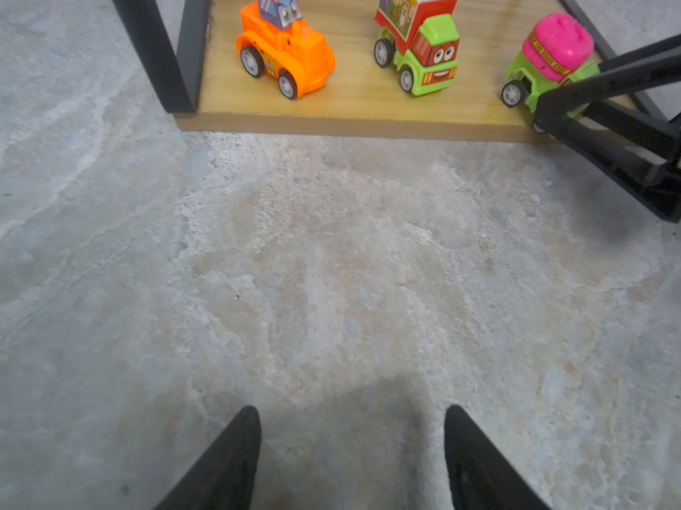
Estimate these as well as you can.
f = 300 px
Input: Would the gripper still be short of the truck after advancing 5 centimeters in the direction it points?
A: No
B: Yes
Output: B
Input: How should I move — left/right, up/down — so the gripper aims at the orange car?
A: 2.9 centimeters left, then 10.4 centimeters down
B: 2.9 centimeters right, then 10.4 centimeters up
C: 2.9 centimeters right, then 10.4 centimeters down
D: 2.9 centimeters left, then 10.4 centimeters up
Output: D
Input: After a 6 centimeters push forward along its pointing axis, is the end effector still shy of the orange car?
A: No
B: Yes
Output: B
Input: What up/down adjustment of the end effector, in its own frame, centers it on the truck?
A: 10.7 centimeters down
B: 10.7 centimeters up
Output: B
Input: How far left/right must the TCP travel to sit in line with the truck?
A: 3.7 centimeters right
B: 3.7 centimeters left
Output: A
